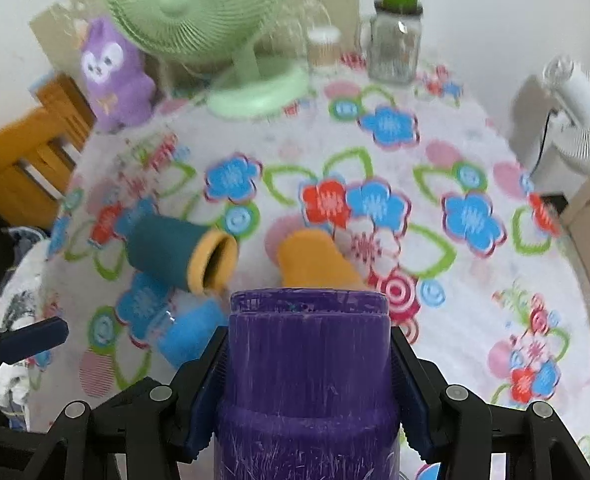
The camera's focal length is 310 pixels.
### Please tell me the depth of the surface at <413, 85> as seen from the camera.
The surface at <413, 85> appears at a camera distance of 0.428 m.

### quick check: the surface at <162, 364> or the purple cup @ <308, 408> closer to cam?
Measured from the camera, the closer of the surface at <162, 364> and the purple cup @ <308, 408> is the purple cup @ <308, 408>.

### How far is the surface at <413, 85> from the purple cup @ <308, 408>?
The segment joining the surface at <413, 85> and the purple cup @ <308, 408> has a length of 0.502 m.

